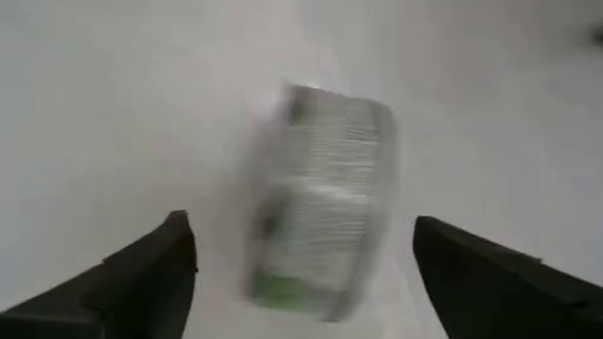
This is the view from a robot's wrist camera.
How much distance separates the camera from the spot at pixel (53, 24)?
Approximately 7.5 inches
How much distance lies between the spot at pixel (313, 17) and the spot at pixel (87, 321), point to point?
Approximately 7.5 inches
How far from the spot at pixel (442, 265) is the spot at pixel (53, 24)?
Approximately 8.3 inches
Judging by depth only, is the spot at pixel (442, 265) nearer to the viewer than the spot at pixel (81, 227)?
Yep
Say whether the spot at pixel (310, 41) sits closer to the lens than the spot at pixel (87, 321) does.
Nope
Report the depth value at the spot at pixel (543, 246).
Approximately 8.7 inches
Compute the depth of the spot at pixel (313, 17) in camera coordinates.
Approximately 8.2 inches
